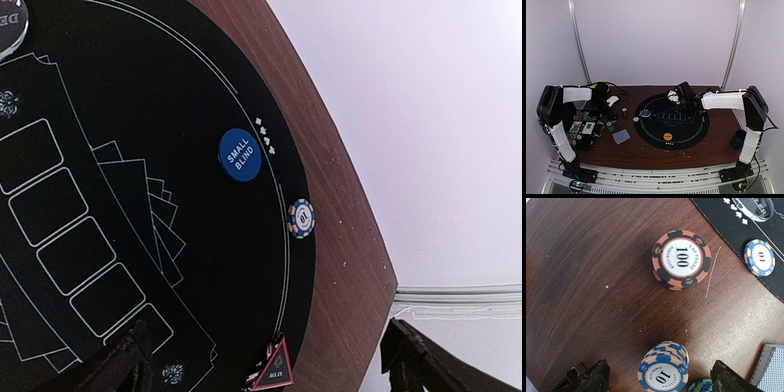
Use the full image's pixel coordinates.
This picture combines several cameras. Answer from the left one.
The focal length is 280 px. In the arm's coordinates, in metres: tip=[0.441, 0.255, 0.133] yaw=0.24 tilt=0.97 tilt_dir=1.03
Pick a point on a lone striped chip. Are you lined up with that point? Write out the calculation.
Lone striped chip: pixel (301, 219)
Going straight down, the gripper lands at: (150, 299)
Offset right in the picture: about 0.158 m
Offset up in the picture: about 0.068 m
Picture right, in the arm's axes = (cos(yaw), sin(yaw)) = (cos(0.24), sin(0.24)) = (0.971, 0.238)
Picture up, in the arm's axes = (-sin(yaw), cos(yaw)) = (-0.238, 0.971)
Move = offset right * picture right + offset up * picture up = 0.158 * (0.971, 0.238) + 0.068 * (-0.238, 0.971) = (0.137, 0.104) m
Goal = tip + move = (0.441, 0.255) + (0.137, 0.104) = (0.578, 0.359) m
Distance to move = sqrt(0.137^2 + 0.104^2) = 0.172 m
Lined up (within 0.02 m)? 0.172 >= 0.02, so no
